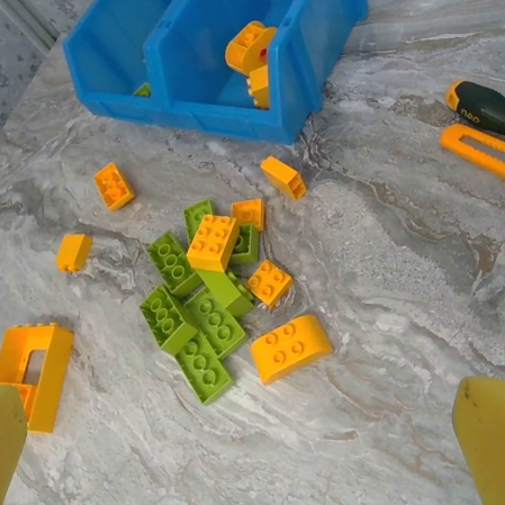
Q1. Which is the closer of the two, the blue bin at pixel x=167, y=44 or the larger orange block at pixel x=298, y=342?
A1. larger orange block

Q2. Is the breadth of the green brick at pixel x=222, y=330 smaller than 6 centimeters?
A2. Yes

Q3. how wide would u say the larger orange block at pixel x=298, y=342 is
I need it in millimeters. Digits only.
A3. 33

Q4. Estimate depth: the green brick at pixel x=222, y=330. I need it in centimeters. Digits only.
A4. 38.4

